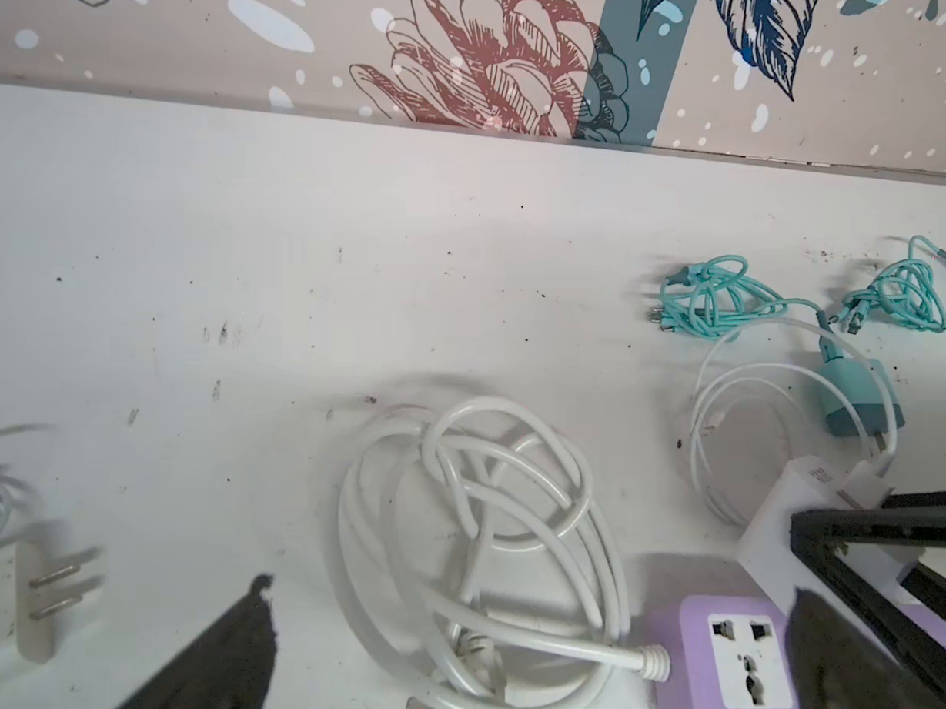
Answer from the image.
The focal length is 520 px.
From the jaws, how far left or right is the strip at pixel (727, 669)?
[A] left 0.088 m
[B] right 0.088 m
B
Camera frame question: should the TCP go up or down to point at the strip at pixel (727, 669)?
[A] up
[B] down
B
How far off are the gripper fingertips from the white plug at pixel (785, 515)?
[A] 0.165 m
[B] 0.083 m
[C] 0.041 m
[D] 0.330 m
A
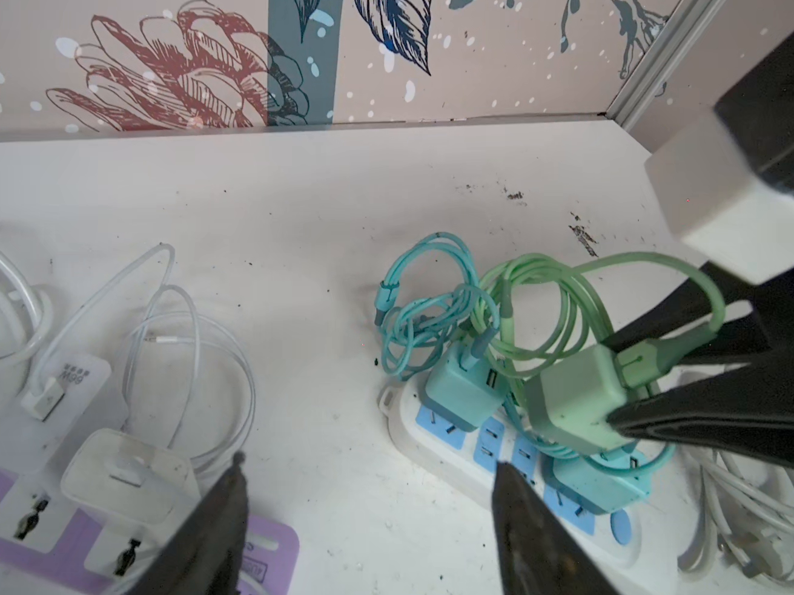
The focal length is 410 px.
From the jaws, how far left or right is the white plug at pixel (128, 473)?
[A] right 0.095 m
[B] left 0.095 m
B
Camera frame question: should the TCP go up or down to point at the teal plugs at pixel (602, 486)?
[A] down
[B] up
A
